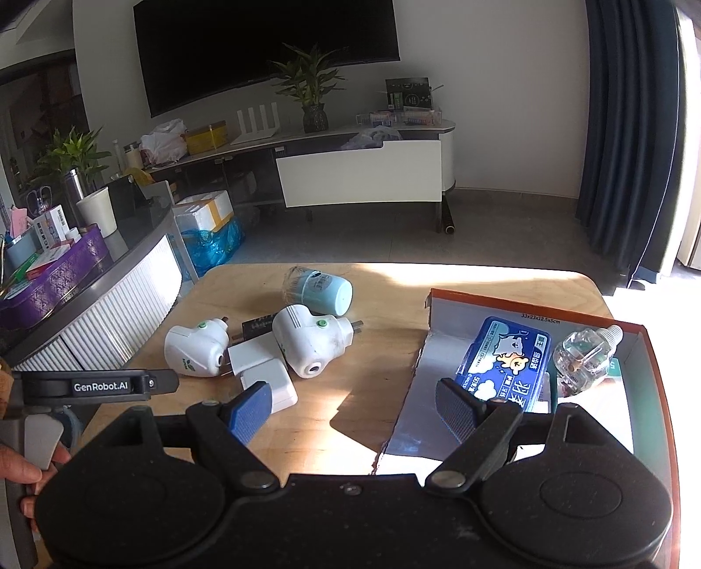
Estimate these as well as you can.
1. Is it the case that the spot at x=587, y=127 lies farther from the camera than the spot at x=522, y=286? Answer yes or no.
Yes.
2. Given the spot at x=149, y=98 and the spot at x=344, y=376, return the one farther from the camera.
The spot at x=149, y=98.
3. What is the distance between the spot at x=170, y=86 and the spot at x=149, y=98, measured point to point in cm?
17.2 cm.
4. Distance, the spot at x=344, y=376 to the spot at x=466, y=369 in cm?
11.8 cm.
5. What is the distance between the camera and the spot at x=170, y=86 in cm?
120.6 cm.
6. Camera distance of the spot at x=490, y=290 in cm?
35.4 cm.
7. Need depth of the spot at x=466, y=369 from the camera. I need it in cm.
20.3 cm.
